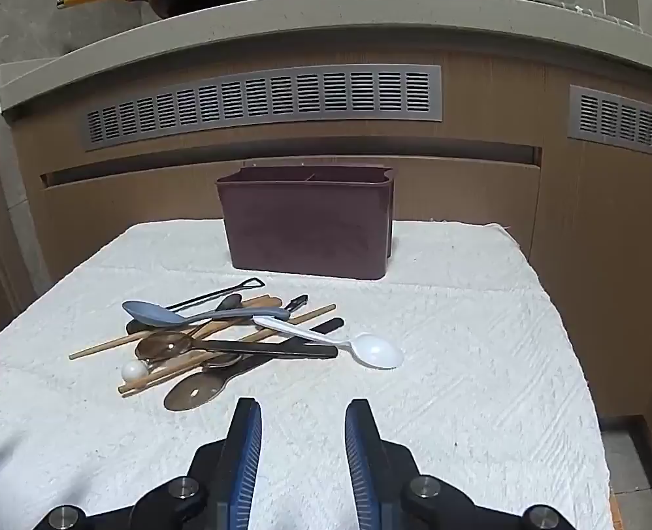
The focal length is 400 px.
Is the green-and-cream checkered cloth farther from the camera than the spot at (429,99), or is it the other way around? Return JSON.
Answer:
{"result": null}
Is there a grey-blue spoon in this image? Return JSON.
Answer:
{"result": true}
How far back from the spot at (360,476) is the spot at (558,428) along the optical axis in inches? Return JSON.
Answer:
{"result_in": 5.3}
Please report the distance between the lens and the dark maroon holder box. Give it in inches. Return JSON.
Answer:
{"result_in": 16.3}
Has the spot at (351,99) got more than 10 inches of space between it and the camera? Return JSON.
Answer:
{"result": true}
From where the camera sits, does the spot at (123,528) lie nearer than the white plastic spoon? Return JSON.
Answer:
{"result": true}
